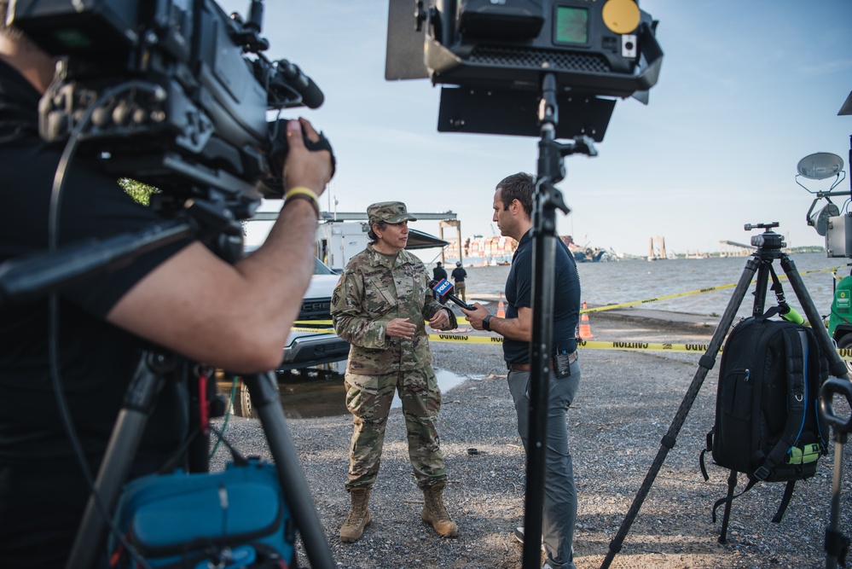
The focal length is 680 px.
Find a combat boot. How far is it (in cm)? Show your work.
Pixel: (356, 516)
Edge pixels: (350, 542), (364, 488)
Size in pixels = sqrt((364 - 350)**2 + (542 - 488)**2) = 56 px
Real size ~ 23.9 cm
Depth = focal length * real size / size in pixels = 680 * 23.9 / 56 = 290.2 cm
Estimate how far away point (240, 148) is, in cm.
141.7
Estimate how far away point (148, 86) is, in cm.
120.1
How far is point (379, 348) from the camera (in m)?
3.075
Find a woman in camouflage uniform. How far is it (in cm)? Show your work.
Pixel: (390, 362)
Edge pixels: (385, 201), (426, 521)
Size in pixels = sqrt((426 - 385)**2 + (521 - 201)**2) = 323 px
Real size ~ 148.8 cm
Depth = focal length * real size / size in pixels = 680 * 148.8 / 323 = 313.3 cm
